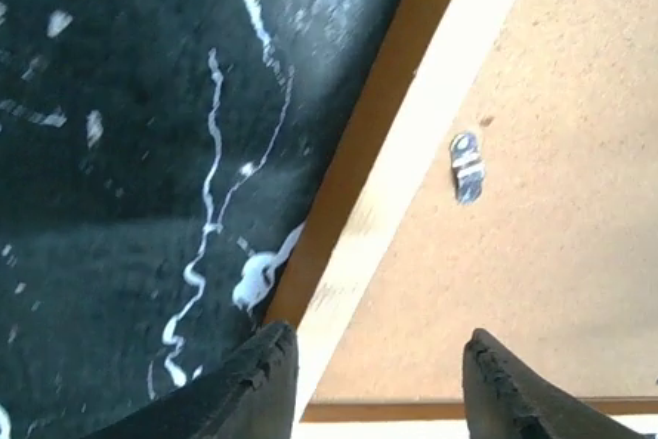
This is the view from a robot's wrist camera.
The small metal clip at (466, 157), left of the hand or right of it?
Pretty sure it's right.
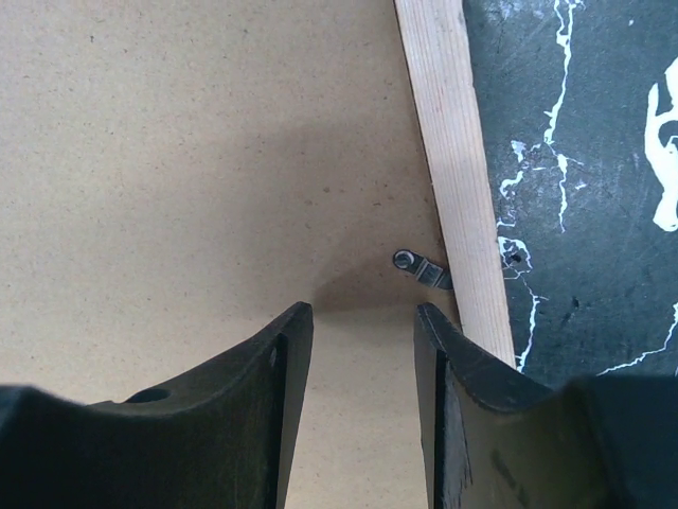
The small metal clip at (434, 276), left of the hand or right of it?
Pretty sure it's right.
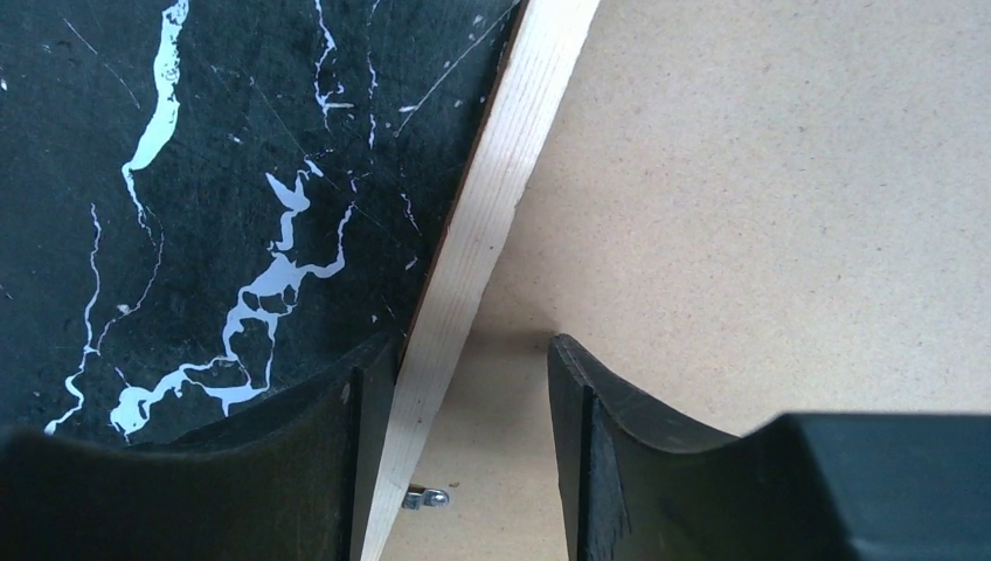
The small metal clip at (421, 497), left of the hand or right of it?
Pretty sure it's left.
